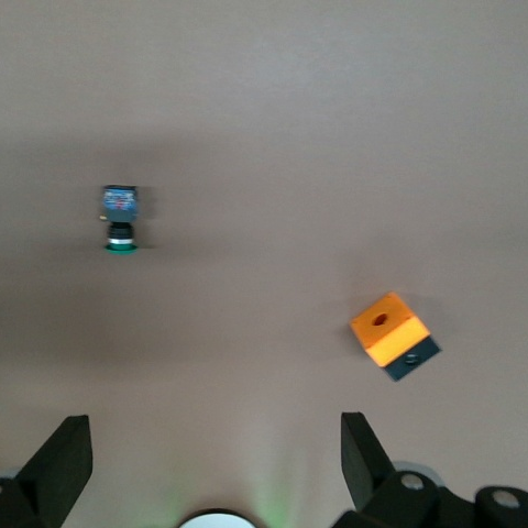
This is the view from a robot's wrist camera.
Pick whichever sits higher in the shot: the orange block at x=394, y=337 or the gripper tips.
In the shot, the orange block at x=394, y=337 appears higher than the gripper tips.

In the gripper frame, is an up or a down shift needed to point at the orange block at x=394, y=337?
To aim directly at the orange block at x=394, y=337, the end effector must shift, in its own frame, down.

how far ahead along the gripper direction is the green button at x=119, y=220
Along the gripper's pointing direction, the green button at x=119, y=220 lies ahead of the fingertips by 34 cm.

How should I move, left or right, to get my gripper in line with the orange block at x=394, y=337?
To grasp the orange block at x=394, y=337, the jaws have to slide right.

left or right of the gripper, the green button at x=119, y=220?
To grasp the green button at x=119, y=220, the jaws have to slide left.

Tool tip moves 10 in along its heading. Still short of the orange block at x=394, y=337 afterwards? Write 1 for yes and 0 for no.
1

